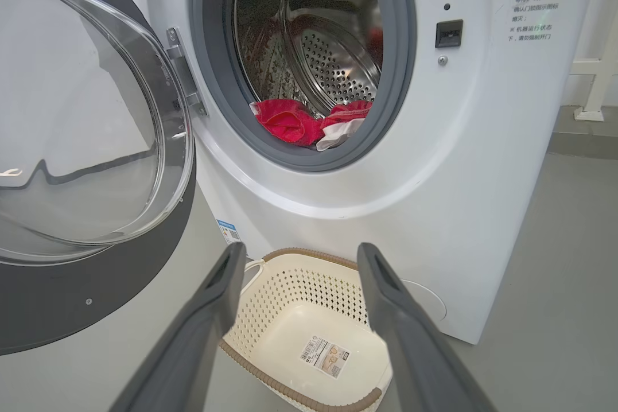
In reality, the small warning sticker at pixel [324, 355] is 0.053 m wide.
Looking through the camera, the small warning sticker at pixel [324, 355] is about 0.535 m away.
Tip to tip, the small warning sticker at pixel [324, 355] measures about 0.081 m.
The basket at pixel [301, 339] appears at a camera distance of 0.573 m.
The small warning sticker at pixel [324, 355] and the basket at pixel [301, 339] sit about 0.059 m from each other.
